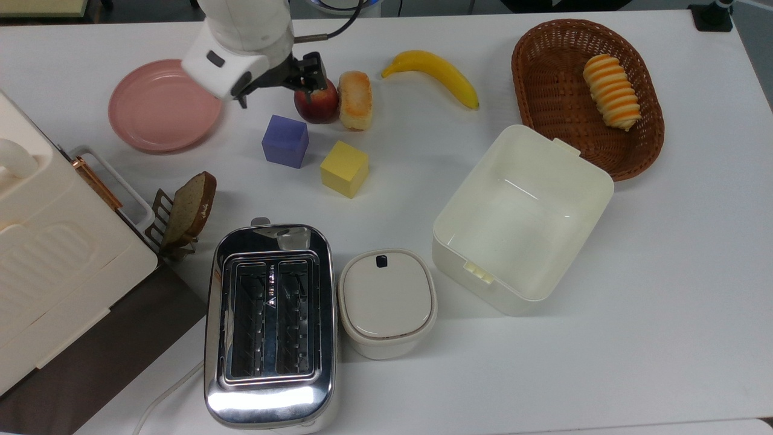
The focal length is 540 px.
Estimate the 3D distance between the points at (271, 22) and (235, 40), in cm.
4.3
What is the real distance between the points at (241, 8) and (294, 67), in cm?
19.4
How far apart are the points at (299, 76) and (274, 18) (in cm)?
18.6
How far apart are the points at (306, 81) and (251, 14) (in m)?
0.239
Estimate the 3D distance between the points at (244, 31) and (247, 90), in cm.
18.7
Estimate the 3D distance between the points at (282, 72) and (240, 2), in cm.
16.7
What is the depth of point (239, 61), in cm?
57.7
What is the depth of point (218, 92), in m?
0.583
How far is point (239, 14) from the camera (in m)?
0.503
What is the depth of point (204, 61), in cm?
58.2
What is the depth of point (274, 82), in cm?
66.4
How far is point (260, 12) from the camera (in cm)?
51.1
